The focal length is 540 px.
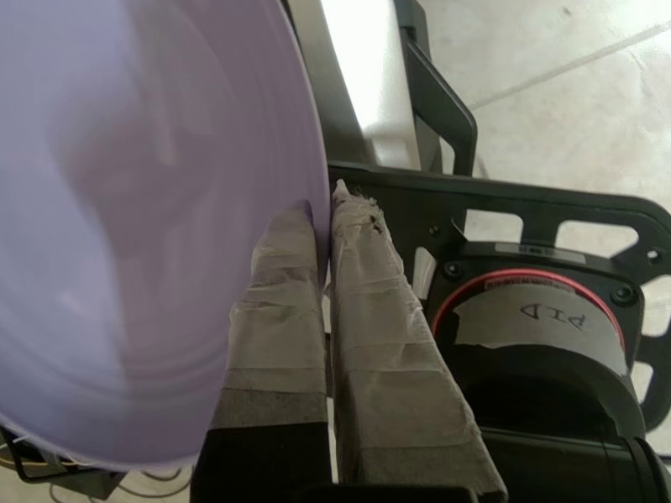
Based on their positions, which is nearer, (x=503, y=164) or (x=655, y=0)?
(x=655, y=0)

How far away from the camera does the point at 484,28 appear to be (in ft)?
2.111

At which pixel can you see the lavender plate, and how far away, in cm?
(32,191), 20.2 cm

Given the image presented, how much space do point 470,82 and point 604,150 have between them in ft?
0.578

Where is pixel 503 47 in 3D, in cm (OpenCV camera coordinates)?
(19.5, -23.9, 64.8)

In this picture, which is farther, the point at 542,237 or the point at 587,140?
the point at 587,140

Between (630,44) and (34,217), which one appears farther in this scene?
(630,44)

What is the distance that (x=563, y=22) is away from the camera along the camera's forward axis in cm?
62.0

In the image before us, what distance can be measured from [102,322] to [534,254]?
0.668ft

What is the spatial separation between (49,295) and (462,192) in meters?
0.202

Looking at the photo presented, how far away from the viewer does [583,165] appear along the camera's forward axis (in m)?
0.686

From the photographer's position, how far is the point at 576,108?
0.659 metres

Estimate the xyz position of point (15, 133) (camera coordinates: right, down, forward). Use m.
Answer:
(-0.122, -0.045, 0.194)

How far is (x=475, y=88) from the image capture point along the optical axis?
67.7 centimetres

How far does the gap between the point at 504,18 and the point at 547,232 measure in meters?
0.439

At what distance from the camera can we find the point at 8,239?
0.666 feet

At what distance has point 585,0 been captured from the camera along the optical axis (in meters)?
0.606

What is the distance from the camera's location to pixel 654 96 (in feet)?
2.072
